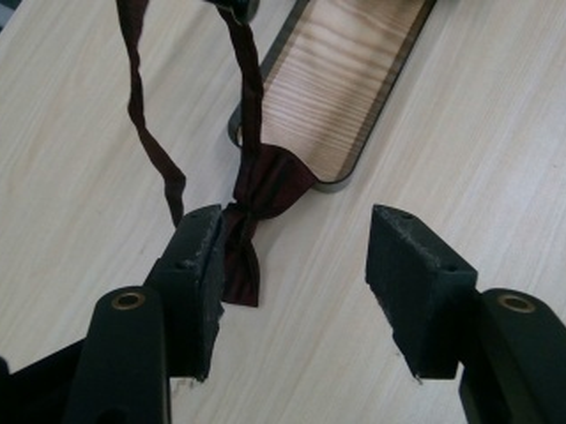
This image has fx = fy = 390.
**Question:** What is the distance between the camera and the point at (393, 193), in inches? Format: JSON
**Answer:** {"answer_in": 11.4}

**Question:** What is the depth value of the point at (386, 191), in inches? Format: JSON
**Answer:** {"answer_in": 11.5}

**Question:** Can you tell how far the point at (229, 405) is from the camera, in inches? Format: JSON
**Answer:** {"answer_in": 10.7}

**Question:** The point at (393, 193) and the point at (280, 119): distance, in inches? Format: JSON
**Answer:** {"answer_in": 4.1}

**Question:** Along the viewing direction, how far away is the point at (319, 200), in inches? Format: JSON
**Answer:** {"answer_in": 11.6}

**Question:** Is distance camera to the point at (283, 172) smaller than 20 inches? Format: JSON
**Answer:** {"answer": true}

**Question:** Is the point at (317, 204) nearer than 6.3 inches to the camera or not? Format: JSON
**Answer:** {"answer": false}

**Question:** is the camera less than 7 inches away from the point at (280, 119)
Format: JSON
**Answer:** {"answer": false}

